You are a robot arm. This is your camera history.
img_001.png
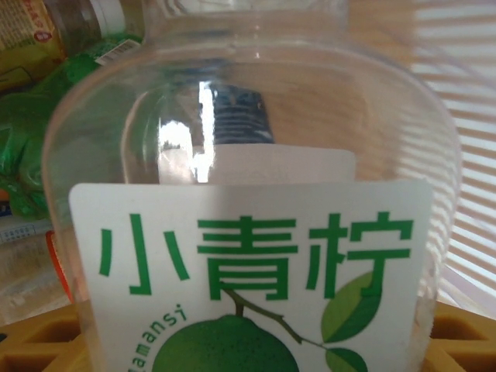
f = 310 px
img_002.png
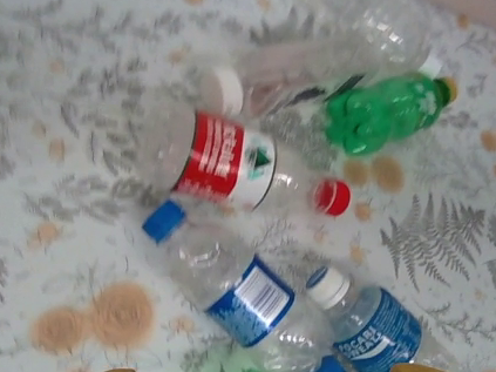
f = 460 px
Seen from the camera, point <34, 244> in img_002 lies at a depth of 12.4 in.
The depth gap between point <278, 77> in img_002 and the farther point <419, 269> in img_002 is 2.9 in.
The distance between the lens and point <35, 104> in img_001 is 5.3 in.
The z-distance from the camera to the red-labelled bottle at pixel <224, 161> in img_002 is 12.6 in.
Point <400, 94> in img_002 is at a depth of 16.7 in.
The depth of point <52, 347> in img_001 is 2.4 in.
